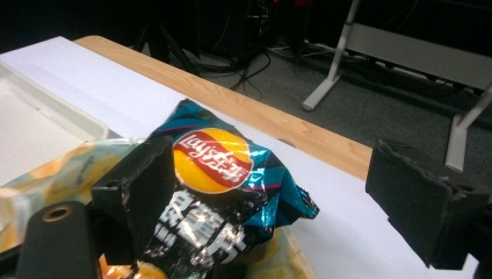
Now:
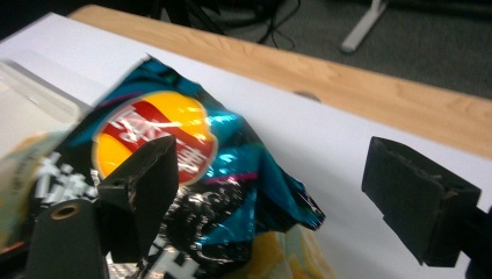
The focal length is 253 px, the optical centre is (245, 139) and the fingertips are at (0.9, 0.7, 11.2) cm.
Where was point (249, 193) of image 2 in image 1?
[274, 196]
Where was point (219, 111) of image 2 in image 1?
[254, 145]
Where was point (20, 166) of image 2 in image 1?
[83, 167]
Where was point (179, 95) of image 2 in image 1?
[227, 132]
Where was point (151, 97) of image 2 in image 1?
[205, 129]
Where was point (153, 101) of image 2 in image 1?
[209, 133]
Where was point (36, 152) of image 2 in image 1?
[94, 158]
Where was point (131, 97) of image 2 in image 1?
[188, 128]
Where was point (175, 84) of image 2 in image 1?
[212, 122]
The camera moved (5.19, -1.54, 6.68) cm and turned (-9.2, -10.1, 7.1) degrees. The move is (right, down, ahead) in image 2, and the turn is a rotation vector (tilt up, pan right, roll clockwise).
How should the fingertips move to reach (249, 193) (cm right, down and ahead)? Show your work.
In image 1: (274, 196)
Lens distortion: small
With the camera's turn undone = (274, 196) rotated by (9.2, 10.1, -7.1) degrees = (324, 149)
Shift in x = 324 − 249 = 75 px
Pixels from centre = 324 − 245 = 79 px
Depth = (focal length × move right − pixels from centre × move ahead) ÷ shift = (253 × 5.19 − 79 × 6.68) ÷ 75 = (1313.07 − 527.72) ÷ 75 = 785.35 ÷ 75 = 10.5 cm
Right of the camera = (x − centre x) × depth ÷ focal length = (249 − 245) × 10.5 ÷ 253 = 0.2 cm
Down from the camera = (y − centre y) × depth ÷ focal length = (193 − 139) × 10.5 ÷ 253 = 2.2 cm
Offset = (right, down, depth) − fingertips = (0.2, 2.2, 10.5) − (0.9, 0.7, 11.2) = (-0.7, 1.5, -0.7) cm
Is that point where the fingertips would close? maybe
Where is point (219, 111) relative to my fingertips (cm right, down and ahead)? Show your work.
In image 1: (254, 145)
Lens distortion: small
With the camera's turn undone = (254, 145) rotated by (9.2, 10.1, -7.1) degrees = (298, 100)
Shift in x = 298 − 219 = 79 px
Pixels from centre = 298 − 245 = 53 px
Depth = (focal length × move right − pixels from centre × move ahead) ÷ shift = (253 × 5.19 − 53 × 6.68) ÷ 79 = (1313.07 − 354.04) ÷ 79 = 959.03 ÷ 79 = 12.1 cm
Right of the camera = (x − centre x) × depth ÷ focal length = (219 − 245) × 12.1 ÷ 253 = -1.2 cm
Down from the camera = (y − centre y) × depth ÷ focal length = (111 − 139) × 12.1 ÷ 253 = -1.3 cm
Offset = (right, down, depth) − fingertips = (-1.2, -1.3, 12.1) − (0.9, 0.7, 11.2) = (-2.1, -2.0, 0.9) cm
Is that point where the fingertips would close? maybe
